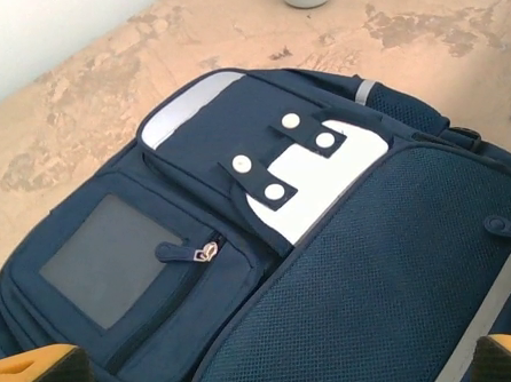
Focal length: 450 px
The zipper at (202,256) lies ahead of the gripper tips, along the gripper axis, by 19 cm.
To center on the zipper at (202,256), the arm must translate left.
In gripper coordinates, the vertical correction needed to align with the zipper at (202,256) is 10 cm down.
